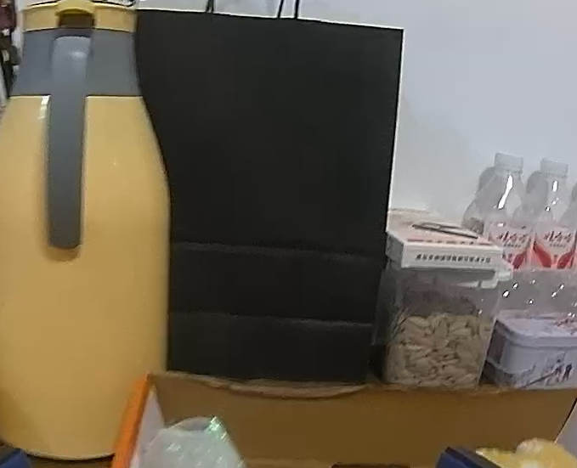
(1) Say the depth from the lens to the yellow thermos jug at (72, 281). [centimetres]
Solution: The distance between the lens and the yellow thermos jug at (72, 281) is 38.2 centimeters.
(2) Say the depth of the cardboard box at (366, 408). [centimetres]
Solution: The range from the camera to the cardboard box at (366, 408) is 42.3 centimeters.
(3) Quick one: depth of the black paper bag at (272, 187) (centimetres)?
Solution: The range from the camera to the black paper bag at (272, 187) is 54.4 centimeters.
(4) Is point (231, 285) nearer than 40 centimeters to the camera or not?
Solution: no
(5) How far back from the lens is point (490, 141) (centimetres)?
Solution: From where the picture was taken, point (490, 141) is about 68.2 centimeters away.
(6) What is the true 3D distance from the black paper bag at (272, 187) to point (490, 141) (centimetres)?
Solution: From the black paper bag at (272, 187) to point (490, 141) it is 28.4 centimeters.
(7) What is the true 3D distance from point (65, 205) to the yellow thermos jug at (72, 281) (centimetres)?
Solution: Measured point to point, point (65, 205) and the yellow thermos jug at (72, 281) are 5.8 centimeters apart.
